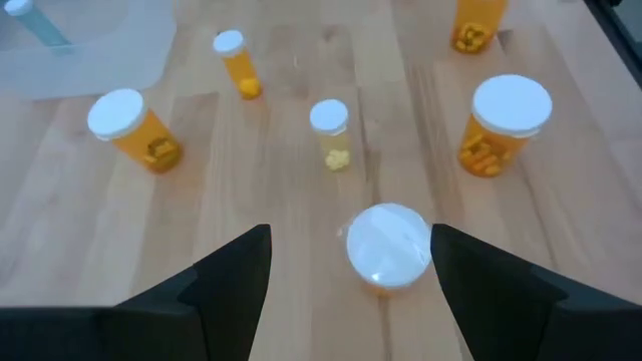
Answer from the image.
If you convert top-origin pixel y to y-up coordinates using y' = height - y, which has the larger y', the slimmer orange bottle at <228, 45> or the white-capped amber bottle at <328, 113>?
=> The slimmer orange bottle.
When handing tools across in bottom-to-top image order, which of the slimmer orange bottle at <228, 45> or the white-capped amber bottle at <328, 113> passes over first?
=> The white-capped amber bottle.
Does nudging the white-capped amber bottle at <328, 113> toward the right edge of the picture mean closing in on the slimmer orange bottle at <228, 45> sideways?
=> No.
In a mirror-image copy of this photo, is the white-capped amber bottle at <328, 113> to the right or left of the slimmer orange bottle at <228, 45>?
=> Left.
